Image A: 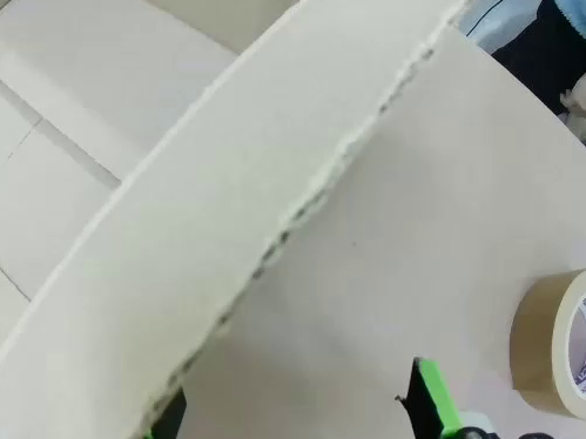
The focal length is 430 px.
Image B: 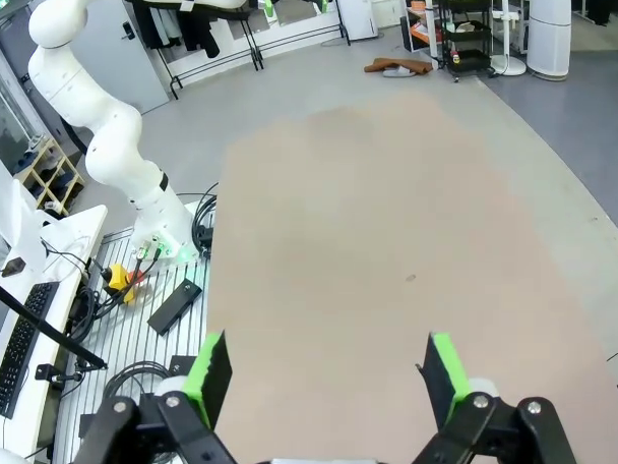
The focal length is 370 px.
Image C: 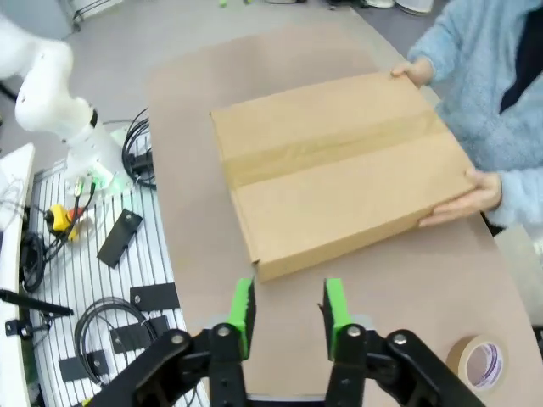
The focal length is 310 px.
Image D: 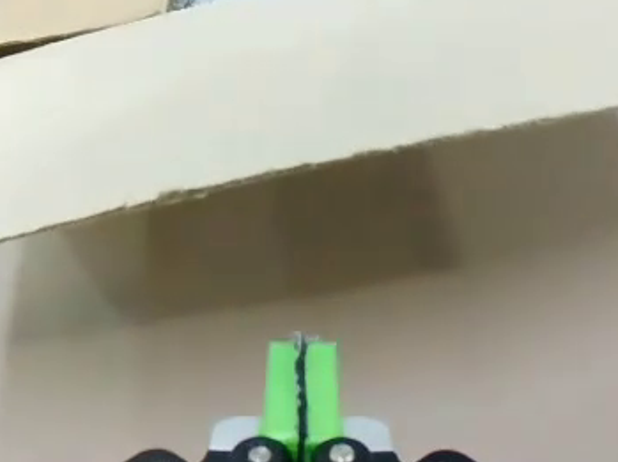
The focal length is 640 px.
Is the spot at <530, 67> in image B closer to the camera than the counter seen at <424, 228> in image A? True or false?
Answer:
False
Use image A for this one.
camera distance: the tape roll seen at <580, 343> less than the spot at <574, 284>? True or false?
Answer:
False
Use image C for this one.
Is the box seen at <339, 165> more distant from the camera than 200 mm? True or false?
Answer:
True
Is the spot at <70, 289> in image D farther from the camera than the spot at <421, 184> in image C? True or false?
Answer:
False
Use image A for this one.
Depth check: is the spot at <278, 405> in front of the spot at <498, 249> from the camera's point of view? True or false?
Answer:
True
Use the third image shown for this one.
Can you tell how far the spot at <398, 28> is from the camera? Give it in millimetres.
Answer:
Approx. 2248 mm
